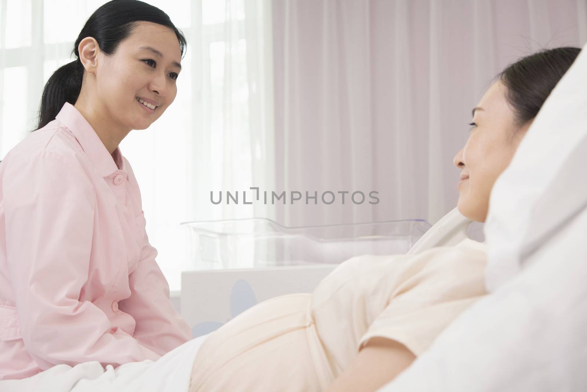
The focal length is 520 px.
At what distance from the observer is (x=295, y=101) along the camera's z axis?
8.64ft

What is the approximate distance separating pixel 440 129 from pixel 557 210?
2.17m

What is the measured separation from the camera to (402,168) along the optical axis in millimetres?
2527

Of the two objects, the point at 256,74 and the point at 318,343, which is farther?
the point at 256,74

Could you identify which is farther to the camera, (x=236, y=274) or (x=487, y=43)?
(x=487, y=43)

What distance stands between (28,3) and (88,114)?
2242 millimetres

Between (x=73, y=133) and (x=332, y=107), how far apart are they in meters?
1.67

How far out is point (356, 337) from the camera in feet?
1.87

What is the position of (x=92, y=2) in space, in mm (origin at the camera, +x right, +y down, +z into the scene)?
(-1128, -1088, 2918)

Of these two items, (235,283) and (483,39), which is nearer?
(235,283)

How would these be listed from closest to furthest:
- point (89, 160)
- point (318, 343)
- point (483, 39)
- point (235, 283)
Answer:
point (318, 343) < point (89, 160) < point (235, 283) < point (483, 39)

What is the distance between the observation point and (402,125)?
253 cm

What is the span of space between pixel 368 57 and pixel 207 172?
1.00 metres

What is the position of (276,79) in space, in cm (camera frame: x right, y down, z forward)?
(-9, -60, 267)

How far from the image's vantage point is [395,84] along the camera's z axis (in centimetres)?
255

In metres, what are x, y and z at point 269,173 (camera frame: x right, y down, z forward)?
(-0.12, -0.12, 2.65)

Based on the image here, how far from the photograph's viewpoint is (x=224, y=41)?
2713mm

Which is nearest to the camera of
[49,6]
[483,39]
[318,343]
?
[318,343]

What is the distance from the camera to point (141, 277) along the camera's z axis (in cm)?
118

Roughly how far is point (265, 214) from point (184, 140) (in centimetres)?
59

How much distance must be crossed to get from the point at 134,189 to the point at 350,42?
167 cm

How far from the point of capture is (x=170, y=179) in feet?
9.03

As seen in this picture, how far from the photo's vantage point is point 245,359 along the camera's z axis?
60 centimetres
